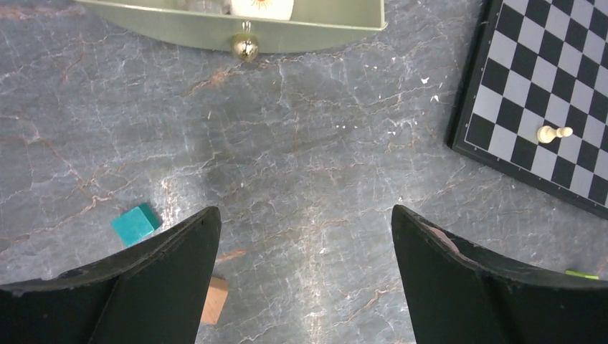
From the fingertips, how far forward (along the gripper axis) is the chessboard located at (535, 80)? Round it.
Estimated 25 centimeters.
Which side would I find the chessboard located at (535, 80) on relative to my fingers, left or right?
For the chessboard located at (535, 80), it's right.
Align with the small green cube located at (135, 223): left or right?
Should be left.
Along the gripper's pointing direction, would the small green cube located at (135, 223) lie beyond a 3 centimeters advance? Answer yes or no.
yes
